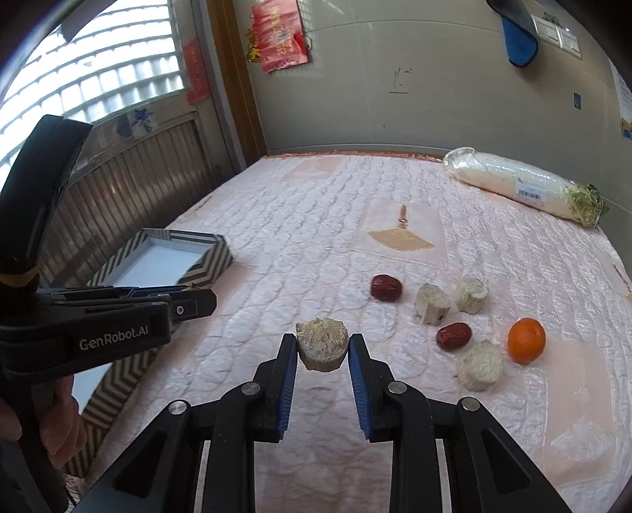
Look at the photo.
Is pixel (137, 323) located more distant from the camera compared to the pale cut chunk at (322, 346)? No.
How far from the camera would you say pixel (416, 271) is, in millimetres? The depth is 222 millimetres.
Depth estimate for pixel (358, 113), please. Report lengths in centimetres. Its depth is about 57.1 centimetres.
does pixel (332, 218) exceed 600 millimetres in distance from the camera No.
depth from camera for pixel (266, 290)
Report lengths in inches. Around 9.2 inches.
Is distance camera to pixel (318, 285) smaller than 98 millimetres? No.
